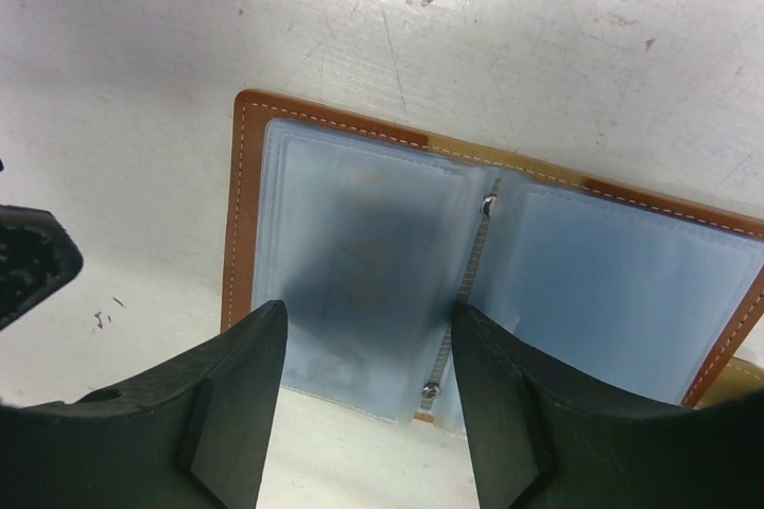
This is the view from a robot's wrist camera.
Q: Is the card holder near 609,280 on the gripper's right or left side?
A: Right.
